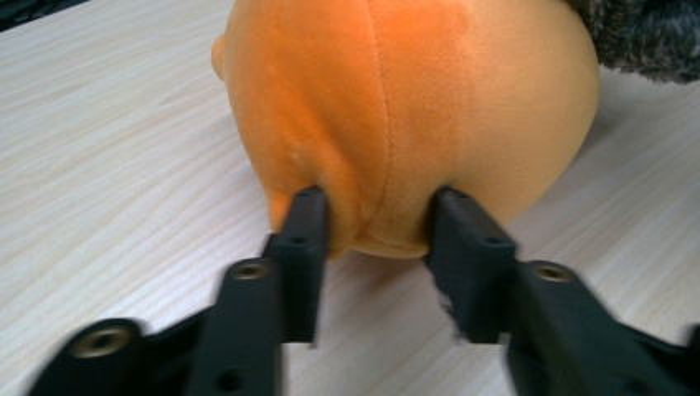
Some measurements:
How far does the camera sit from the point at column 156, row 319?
0.147 meters

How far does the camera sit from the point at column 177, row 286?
0.155 meters

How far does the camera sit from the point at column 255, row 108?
0.095 meters

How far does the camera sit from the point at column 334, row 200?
0.093 meters

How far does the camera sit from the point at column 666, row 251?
0.150 meters

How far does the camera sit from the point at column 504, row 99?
0.086 meters

